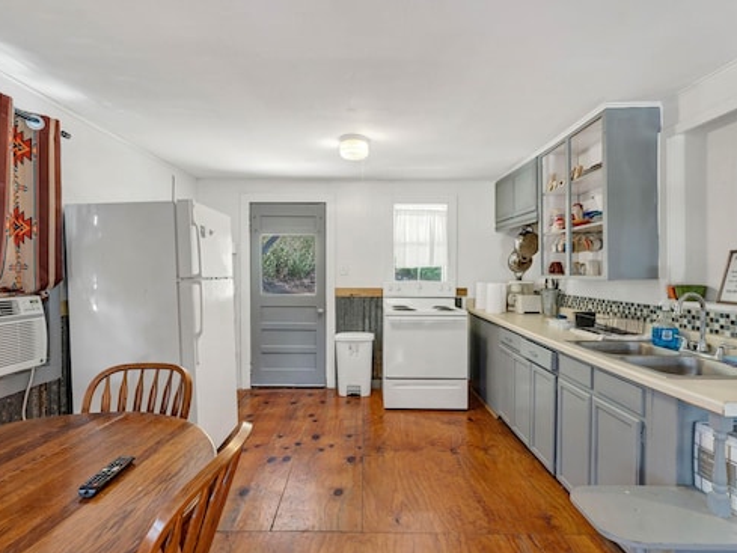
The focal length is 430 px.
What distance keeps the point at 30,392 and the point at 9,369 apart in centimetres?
32

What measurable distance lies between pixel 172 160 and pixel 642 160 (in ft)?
12.0

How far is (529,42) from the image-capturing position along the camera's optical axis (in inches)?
74.5

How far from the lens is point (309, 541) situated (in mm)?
1982

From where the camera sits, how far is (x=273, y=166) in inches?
160

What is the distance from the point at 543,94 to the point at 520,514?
2307mm

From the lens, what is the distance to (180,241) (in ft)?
8.33

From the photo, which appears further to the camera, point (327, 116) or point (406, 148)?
point (406, 148)

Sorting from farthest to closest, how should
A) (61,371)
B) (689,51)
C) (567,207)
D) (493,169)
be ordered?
(493,169) → (567,207) → (61,371) → (689,51)

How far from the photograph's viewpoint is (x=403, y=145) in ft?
11.2

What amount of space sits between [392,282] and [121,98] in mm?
2930

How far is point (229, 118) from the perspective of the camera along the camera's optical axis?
2.80m

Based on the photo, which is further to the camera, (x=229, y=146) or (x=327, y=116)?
(x=229, y=146)

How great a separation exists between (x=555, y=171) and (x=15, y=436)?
3.60 meters

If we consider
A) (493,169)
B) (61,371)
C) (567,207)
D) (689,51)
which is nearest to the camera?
(689,51)

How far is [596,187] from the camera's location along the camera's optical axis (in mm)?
3037

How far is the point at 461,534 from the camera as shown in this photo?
80.6 inches

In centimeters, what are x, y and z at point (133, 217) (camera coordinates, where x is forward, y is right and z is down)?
(253, -140, -35)

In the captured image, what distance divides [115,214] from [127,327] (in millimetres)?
678

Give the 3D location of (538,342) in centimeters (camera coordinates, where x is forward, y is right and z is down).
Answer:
(274, 110, 43)

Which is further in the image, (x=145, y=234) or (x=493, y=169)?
(x=493, y=169)

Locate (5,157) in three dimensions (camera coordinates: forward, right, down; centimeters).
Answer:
(200, -171, -56)

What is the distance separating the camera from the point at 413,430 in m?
3.40
